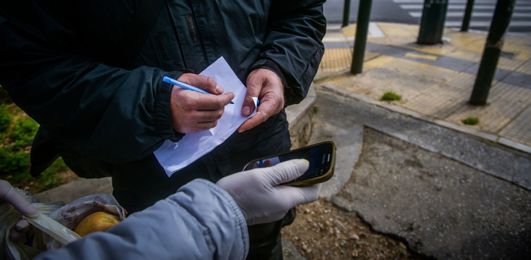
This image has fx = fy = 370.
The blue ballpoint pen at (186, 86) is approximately 0.8 cm in width.
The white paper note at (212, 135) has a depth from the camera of 65.6 cm.
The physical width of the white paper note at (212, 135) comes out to 12.3 cm.
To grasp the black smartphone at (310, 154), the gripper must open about 6.4 cm.
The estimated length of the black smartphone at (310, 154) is 15.0 cm.
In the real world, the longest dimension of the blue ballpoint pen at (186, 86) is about 12.0 cm.
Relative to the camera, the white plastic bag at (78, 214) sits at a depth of 59.3 cm.
